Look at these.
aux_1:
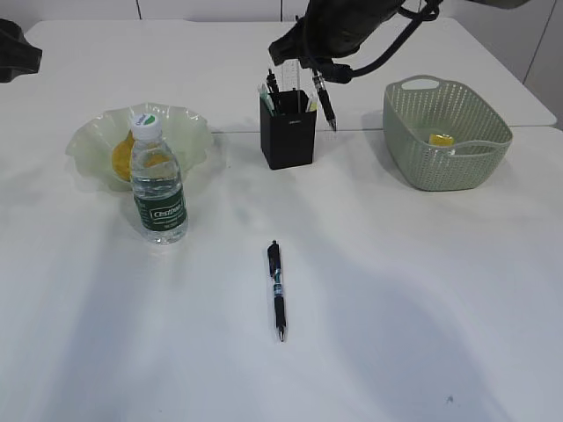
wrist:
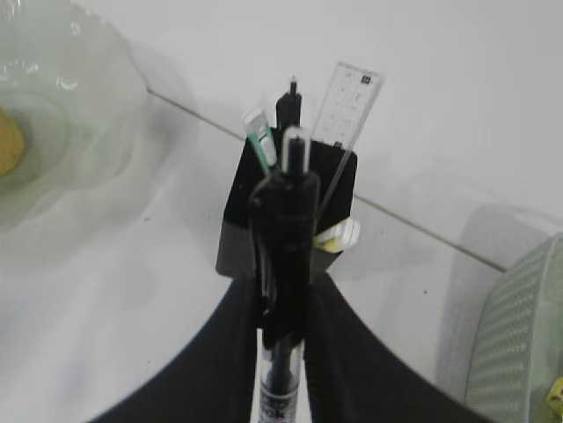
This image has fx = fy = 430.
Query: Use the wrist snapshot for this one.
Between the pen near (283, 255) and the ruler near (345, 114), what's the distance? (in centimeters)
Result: 18.3 centimeters
